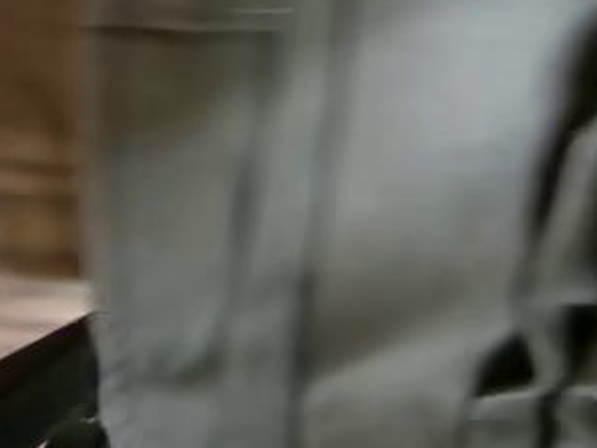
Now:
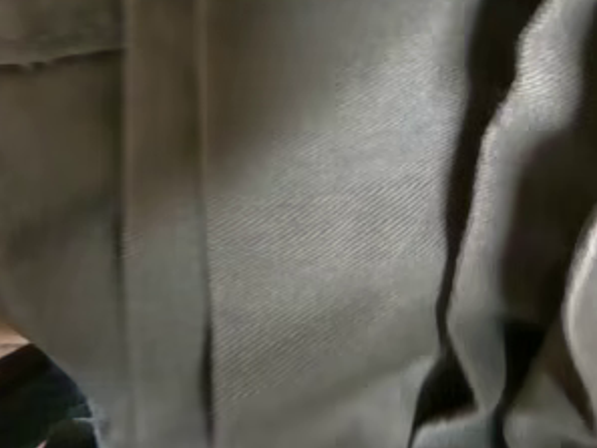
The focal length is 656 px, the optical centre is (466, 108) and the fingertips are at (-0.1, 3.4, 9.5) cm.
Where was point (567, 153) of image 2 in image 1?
out of view
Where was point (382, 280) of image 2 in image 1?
[466, 262]
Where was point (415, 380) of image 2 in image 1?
[472, 358]
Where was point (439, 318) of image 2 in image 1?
[510, 299]
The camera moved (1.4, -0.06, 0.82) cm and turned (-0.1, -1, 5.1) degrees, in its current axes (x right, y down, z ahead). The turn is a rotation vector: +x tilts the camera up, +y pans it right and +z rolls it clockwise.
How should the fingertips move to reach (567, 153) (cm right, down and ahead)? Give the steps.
Same point in image 1: out of view, so can't triangulate
Estimated depth ~ 8.7 cm
Right of the camera = (x - centre x) * depth / focal length = (567 - 466) * 8.7 / 656 = 1.3 cm
Down from the camera = (y - centre y) * depth / focal length = (153 - 108) * 8.7 / 656 = 0.6 cm
From the fingertips = (right, down, depth) - fingertips = (1.3, 0.6, 8.7) - (-0.1, 3.4, 9.5) = (1.4, -2.8, -0.8) cm
Is that point where the fingertips would close? no
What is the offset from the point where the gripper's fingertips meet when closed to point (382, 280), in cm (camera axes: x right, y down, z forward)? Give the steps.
Same point in image 1: (466, 262)
Lens distortion: small
Corrected for the turn = (466, 262) rotated by (0.1, 1, -5.1) degrees = (491, 260)
Disparity in x = 491 - 382 = 109 px
Pixels from centre = 491 - 466 = 25 px
Depth = (focal length * move right - pixels from centre * move ahead) / disparity = (656 * 1.4 - 25 * 0.82) / 109 = (918.4 - 20.5) / 109 = 897.9 / 109 = 8.2 cm
Right of the camera = (x - centre x) * depth / focal length = (382 - 466) * 8.2 / 656 = -1.0 cm
Down from the camera = (y - centre y) * depth / focal length = (280 - 108) * 8.2 / 656 = 2.1 cm
From the fingertips = (right, down, depth) - fingertips = (-1.0, 2.1, 8.2) - (-0.1, 3.4, 9.5) = (-0.9, -1.3, -1.3) cm
Is that point where the fingertips would close? maybe
